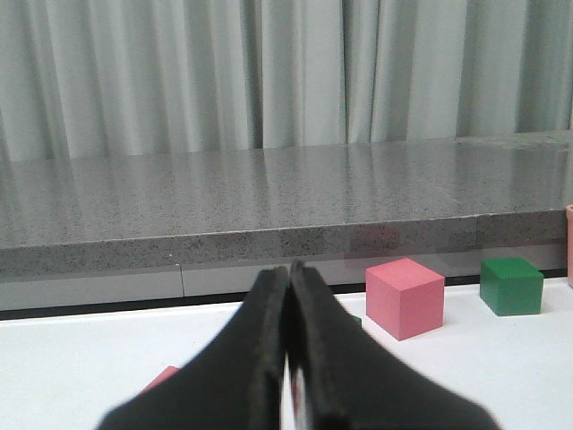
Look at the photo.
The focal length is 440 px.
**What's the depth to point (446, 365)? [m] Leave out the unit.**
0.432

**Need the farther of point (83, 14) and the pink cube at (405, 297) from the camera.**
point (83, 14)

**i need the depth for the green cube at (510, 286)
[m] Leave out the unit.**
0.495

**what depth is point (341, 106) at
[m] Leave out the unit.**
1.135

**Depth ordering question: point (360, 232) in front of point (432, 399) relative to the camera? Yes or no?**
no

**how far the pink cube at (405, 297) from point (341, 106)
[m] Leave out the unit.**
0.755

